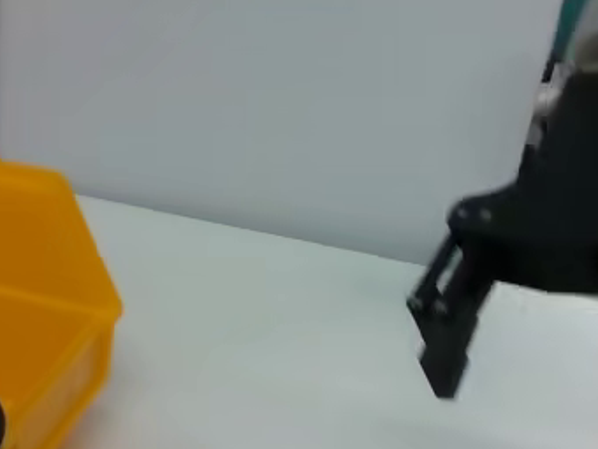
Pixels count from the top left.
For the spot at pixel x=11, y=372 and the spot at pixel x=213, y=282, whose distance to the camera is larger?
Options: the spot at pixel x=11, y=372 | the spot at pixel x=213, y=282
the spot at pixel x=213, y=282
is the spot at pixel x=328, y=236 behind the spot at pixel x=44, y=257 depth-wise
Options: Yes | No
Yes
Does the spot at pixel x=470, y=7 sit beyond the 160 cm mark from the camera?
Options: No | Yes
No
